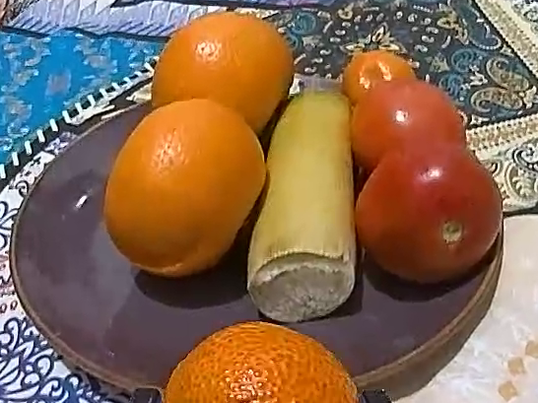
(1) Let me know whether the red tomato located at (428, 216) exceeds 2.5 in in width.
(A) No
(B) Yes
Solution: A
